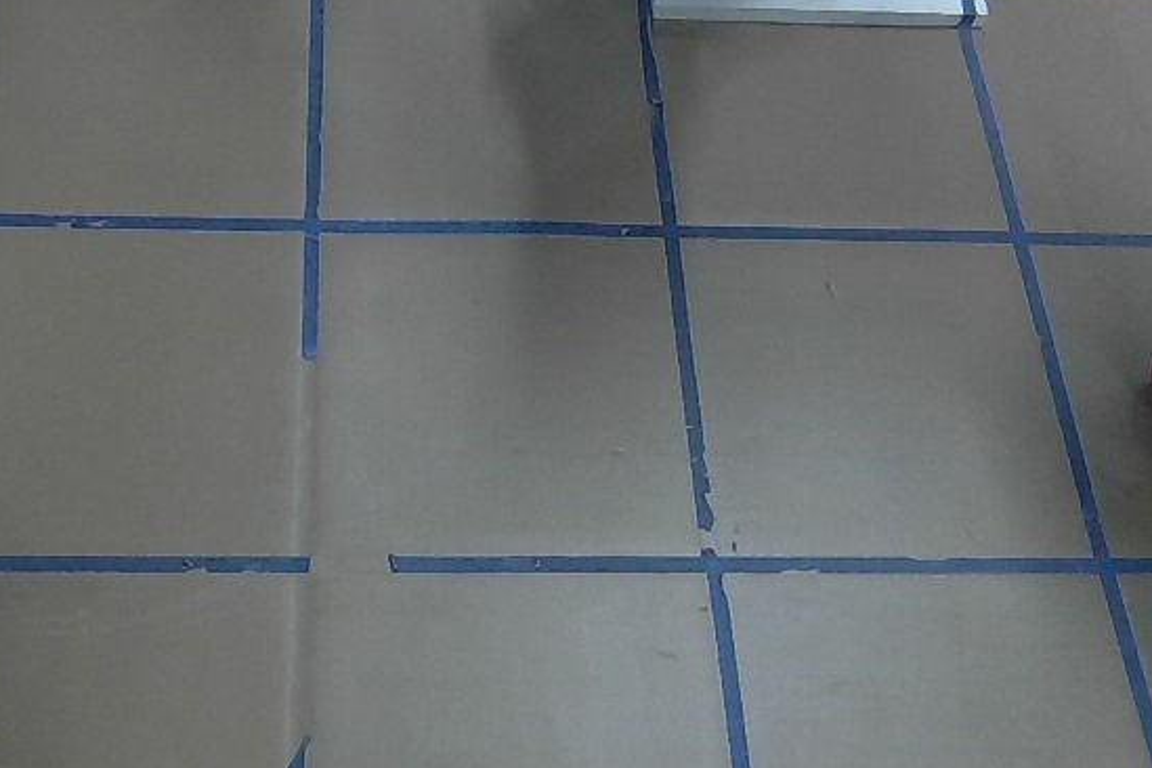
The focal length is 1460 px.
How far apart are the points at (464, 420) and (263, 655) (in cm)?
19.1
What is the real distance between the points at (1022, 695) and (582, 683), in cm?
25.3
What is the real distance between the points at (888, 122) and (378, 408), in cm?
43.0
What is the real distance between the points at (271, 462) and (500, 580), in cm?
15.5
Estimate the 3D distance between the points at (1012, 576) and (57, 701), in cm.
55.9
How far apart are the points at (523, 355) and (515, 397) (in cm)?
3.6
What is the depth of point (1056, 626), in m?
0.858
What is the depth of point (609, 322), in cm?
94.6
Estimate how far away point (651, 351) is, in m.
0.939
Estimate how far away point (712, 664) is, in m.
0.834
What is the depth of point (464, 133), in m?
1.015
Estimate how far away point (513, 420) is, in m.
0.904
